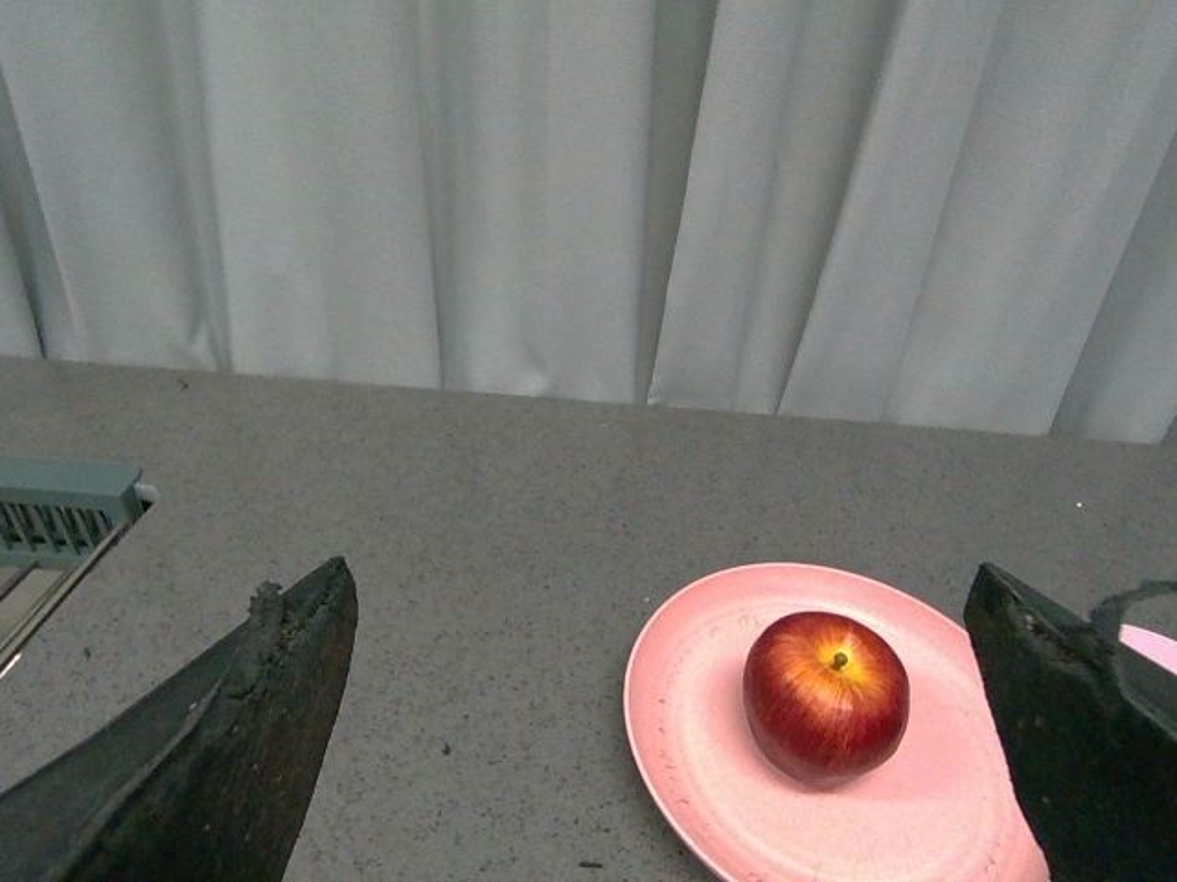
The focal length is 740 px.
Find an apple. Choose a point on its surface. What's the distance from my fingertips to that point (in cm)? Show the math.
Where the fingertips would meet: at (661, 585), depth: about 10.2 cm
Apple: at (828, 689), depth: about 34.7 cm
Forward = object depth - fingertip depth = 34.7 - 10.2 = 24.5 cm
Right of the fingertips: about 10.4 cm
Down from the fingertips: about 9.5 cm
Straight-line distance = sqrt(forward^2 + right^2 + down^2) = sqrt(24.5^2 + 10.4^2 + 9.5^2) = 28.3 cm
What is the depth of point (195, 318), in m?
0.71
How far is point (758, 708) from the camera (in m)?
0.36
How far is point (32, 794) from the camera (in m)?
0.06
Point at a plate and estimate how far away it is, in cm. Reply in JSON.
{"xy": [933, 816], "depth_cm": 36.8}
